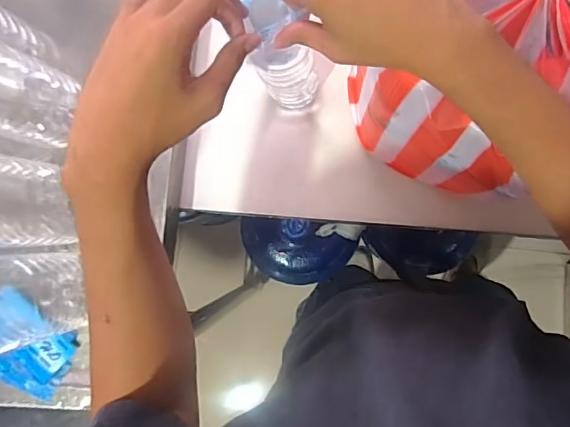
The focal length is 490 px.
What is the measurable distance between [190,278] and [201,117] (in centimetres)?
116.9

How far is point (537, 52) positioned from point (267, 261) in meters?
0.82

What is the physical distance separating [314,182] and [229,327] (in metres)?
0.81

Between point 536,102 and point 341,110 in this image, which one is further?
point 341,110

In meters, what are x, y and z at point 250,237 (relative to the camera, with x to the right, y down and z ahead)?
(-0.065, 0.048, 1.078)

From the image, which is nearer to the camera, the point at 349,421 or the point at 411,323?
the point at 349,421

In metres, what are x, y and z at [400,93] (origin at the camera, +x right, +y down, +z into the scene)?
(0.096, -0.099, 0.390)

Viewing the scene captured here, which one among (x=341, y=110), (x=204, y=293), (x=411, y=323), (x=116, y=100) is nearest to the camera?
(x=116, y=100)

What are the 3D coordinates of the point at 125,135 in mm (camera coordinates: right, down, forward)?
(-96, -49, 324)

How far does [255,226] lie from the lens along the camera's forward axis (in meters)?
1.06

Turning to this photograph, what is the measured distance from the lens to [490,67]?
10.76 inches

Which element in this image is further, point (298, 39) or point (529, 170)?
point (298, 39)

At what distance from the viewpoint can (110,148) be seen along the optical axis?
1.069ft

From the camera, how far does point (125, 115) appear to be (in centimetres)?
32.0

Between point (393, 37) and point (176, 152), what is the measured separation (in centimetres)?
33.5

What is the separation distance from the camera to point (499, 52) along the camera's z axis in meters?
0.27

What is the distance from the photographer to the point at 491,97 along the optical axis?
0.28 metres

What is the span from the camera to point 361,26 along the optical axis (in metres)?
0.29

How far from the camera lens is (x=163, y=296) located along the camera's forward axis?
1.273 feet

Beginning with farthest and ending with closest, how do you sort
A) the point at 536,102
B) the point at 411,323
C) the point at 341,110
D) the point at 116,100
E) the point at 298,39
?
1. the point at 341,110
2. the point at 411,323
3. the point at 298,39
4. the point at 116,100
5. the point at 536,102

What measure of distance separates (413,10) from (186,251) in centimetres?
124.2

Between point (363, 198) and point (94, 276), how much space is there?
1.020 ft

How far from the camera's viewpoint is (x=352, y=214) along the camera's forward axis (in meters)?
0.58
